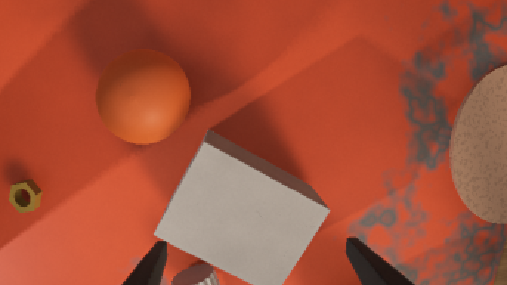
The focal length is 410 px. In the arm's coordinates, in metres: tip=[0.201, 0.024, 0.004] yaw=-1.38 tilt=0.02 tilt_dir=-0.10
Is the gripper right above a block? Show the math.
Block: pixel (241, 213)
Where the gripper would land: (253, 226)
Gap right in the picture ≈ -0.005 m
Gap up in the picture ≈ 0.006 m
Picture right, in the arm's axes = (cos(yaw), sin(yaw)) = (cos(-1.38), sin(-1.38)) = (0.190, -0.982)
Picture up, in the arm's axes = (-sin(yaw), cos(yaw)) = (0.982, 0.190)
Move = gap right * picture right + gap up * picture up = -0.005 * (0.190, -0.982) + 0.006 * (0.982, 0.190) = (0.005, 0.006) m
Target = tip + move = (0.201, 0.024) + (0.005, 0.006) = (0.206, 0.030) m
Distance to move = sqrt(0.005^2 + 0.006^2) = 0.008 m
Lined up (within 0.02 m)? 0.008 < 0.02, so yes
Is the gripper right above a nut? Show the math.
Nut: pixel (21, 201)
Where the gripper would land: (253, 226)
Gap right in the picture ≈ -0.126 m
Gap up in the picture ≈ -0.001 m
Picture right, in the arm's axes = (cos(yaw), sin(yaw)) = (cos(-1.38), sin(-1.38)) = (0.190, -0.982)
Picture up, in the arm's axes = (-sin(yaw), cos(yaw)) = (0.982, 0.190)
Move = gap right * picture right + gap up * picture up = -0.126 * (0.190, -0.982) + (-0.001) * (0.982, 0.190) = (-0.025, 0.124) m
Target = tip + move = (0.201, 0.024) + (-0.025, 0.124) = (0.176, 0.148) m
Distance to move = sqrt((-0.025)^2 + 0.124^2) = 0.126 m
Lined up (within 0.02 m)? 0.126 >= 0.02, so no
